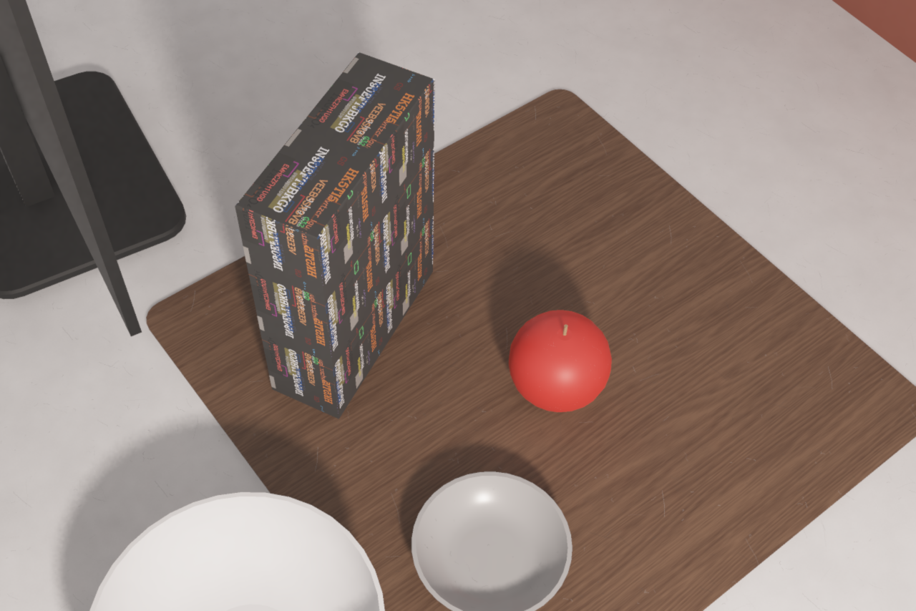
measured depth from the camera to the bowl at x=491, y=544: 78.5 centimetres
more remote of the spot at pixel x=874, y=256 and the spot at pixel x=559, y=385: the spot at pixel x=874, y=256
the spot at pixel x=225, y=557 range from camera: 76.3 centimetres
